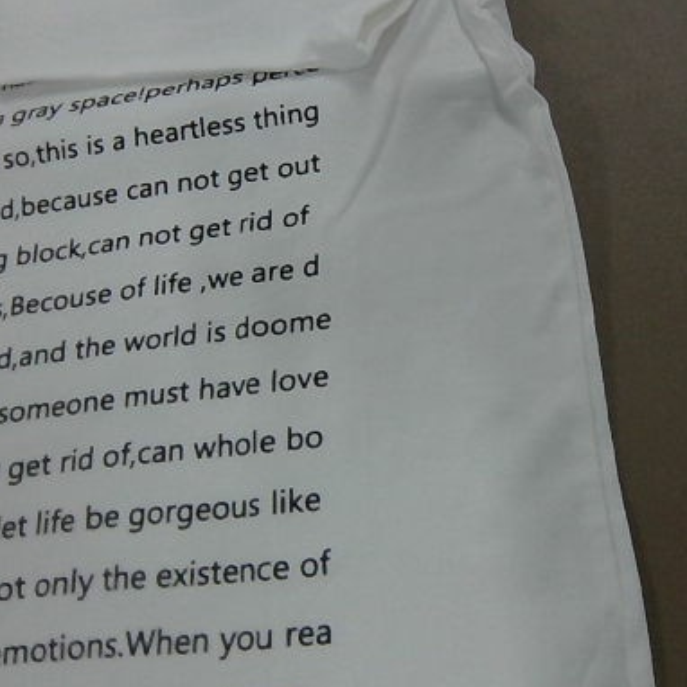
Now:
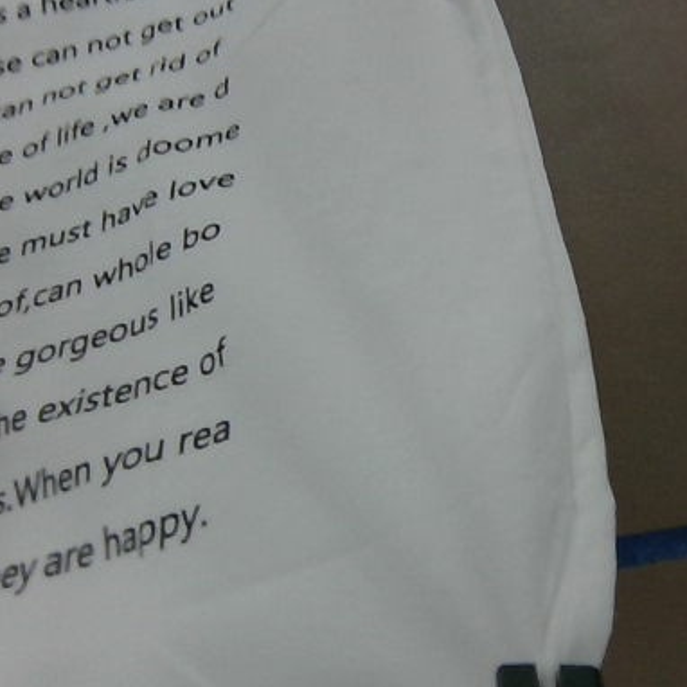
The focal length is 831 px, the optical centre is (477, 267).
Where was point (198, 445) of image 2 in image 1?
[303, 641]
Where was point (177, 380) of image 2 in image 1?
[278, 574]
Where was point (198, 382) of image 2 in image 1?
[300, 579]
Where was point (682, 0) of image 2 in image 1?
out of view
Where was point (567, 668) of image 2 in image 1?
out of view
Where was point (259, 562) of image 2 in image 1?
out of view
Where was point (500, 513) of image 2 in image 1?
out of view
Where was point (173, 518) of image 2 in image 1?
out of view
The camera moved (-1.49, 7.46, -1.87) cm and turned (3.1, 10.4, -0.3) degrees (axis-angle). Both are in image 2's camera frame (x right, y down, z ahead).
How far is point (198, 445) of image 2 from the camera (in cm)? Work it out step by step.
In image 1: (303, 641)
Lens distortion: small
Corrected for the turn = (303, 641) rotated by (-3.1, -10.4, 0.3) degrees = (128, 719)
Disparity in y = 719 - 445 = 274 px
Pixels from centre = 719 - 267 = 452 px
Depth = (focal length * move down - pixels from centre * move ahead) / disparity = (831 * 7.46 - 452 * (-1.87)) / 274 = (6199.26 - (-845.24)) / 274 = 7044.5 / 274 = 25.7 cm
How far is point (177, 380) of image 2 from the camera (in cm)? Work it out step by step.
In image 1: (278, 574)
Lens distortion: small
Corrected for the turn = (278, 574) rotated by (-3.1, -10.4, 0.3) degrees = (101, 647)
Disparity in y = 647 - 380 = 267 px
Pixels from centre = 647 - 267 = 380 px
Depth = (focal length * move down - pixels from centre * move ahead) / disparity = (831 * 7.46 - 380 * (-1.87)) / 267 = (6199.26 - (-710.6)) / 267 = 6909.86 / 267 = 25.9 cm
